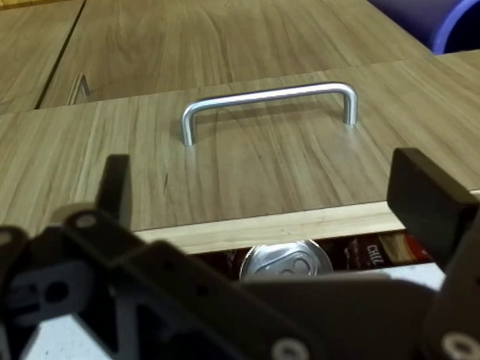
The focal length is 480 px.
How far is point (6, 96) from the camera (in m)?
0.580
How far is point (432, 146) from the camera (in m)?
0.239
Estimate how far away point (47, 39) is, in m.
0.741
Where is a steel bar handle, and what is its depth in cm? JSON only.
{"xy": [78, 86], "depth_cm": 55.9}
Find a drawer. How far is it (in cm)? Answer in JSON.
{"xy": [275, 23], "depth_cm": 66.0}
